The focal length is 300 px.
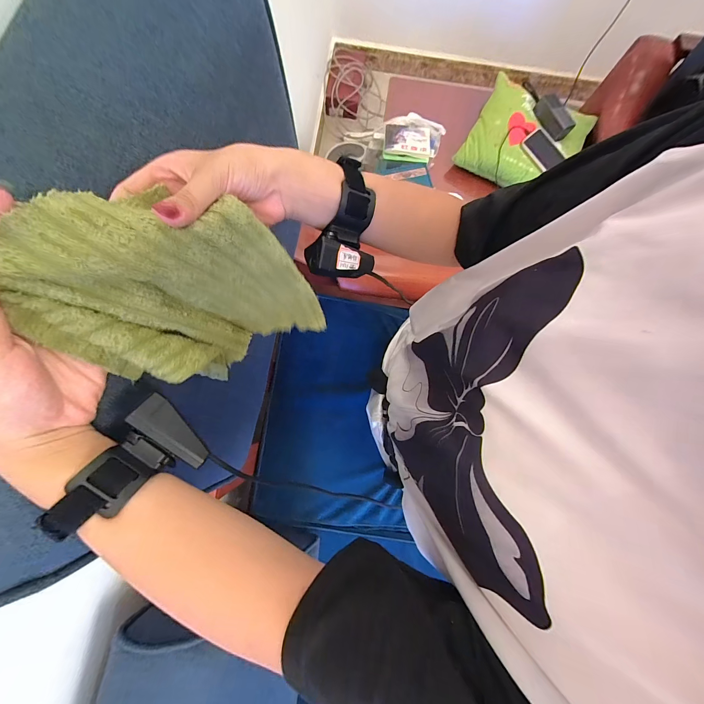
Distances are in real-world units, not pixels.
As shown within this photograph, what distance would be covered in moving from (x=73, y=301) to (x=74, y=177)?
0.11 metres

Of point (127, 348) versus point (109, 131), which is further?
point (109, 131)

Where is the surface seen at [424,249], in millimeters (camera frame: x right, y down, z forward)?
(82, -115, 336)

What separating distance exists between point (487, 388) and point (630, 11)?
71.29 inches

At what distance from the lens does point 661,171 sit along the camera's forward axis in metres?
0.18

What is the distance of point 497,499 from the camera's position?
0.622ft

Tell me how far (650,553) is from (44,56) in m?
0.49

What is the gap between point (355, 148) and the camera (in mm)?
1542

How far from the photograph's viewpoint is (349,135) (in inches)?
61.16

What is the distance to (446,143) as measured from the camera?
3.781ft

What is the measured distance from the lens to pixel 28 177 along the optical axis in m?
0.21

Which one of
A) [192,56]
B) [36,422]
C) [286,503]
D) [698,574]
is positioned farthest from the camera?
[286,503]

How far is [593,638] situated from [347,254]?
0.30m

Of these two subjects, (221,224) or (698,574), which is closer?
(698,574)

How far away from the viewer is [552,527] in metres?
0.16

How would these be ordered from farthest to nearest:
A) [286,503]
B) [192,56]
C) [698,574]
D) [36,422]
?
[286,503] → [192,56] → [36,422] → [698,574]

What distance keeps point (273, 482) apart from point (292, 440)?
0.12 m

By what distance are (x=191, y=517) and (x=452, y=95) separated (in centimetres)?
136.9

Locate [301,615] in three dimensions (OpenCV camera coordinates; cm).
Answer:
(-3.4, 17.7, 20.2)

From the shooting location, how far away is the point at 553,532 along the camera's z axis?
16.1 centimetres

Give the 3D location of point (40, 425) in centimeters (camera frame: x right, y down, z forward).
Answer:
(-19.8, 4.7, 19.1)

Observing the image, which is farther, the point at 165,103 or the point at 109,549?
the point at 165,103

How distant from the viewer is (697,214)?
157 mm
